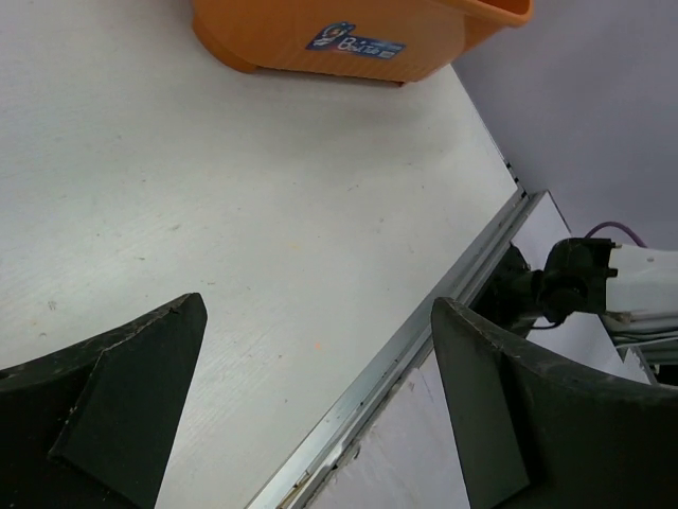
**How far must you still advance to be level with the orange plastic bin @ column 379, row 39?**
35.1 cm

**What left-right shift would put the TCP in line with the orange plastic bin?**
Right: 5.2 cm

